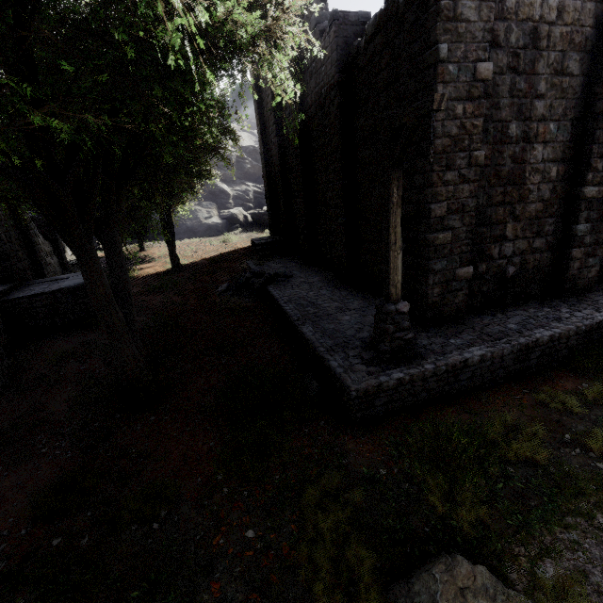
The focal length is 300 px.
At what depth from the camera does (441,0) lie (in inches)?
223

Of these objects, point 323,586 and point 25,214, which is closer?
point 323,586

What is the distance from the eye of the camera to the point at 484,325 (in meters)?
7.78

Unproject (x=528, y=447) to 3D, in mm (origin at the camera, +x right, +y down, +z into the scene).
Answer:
(3582, 2301, 4766)

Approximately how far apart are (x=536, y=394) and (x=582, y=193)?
18.7 feet

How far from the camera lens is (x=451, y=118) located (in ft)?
21.0

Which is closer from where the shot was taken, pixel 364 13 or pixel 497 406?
pixel 497 406

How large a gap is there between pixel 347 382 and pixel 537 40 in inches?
341

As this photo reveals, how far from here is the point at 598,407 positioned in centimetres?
584

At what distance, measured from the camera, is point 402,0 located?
21.5 feet

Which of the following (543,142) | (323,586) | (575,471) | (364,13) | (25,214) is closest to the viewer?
(323,586)

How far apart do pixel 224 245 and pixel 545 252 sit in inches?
836

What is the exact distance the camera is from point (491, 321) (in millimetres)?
7949

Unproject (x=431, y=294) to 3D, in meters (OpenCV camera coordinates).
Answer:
(3.28, -0.18, 7.64)

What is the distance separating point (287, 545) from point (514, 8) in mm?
10746

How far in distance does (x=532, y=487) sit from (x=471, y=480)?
888 mm

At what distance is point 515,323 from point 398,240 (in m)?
4.31

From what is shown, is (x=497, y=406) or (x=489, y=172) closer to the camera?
(x=497, y=406)

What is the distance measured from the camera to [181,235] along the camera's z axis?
29656 millimetres

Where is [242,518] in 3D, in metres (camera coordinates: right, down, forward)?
(-0.83, 3.05, 4.23)

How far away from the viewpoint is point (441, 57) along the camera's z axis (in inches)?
232

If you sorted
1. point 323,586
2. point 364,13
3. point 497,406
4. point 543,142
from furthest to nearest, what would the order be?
point 364,13 > point 543,142 > point 497,406 > point 323,586

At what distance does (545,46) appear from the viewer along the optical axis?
6.85 meters
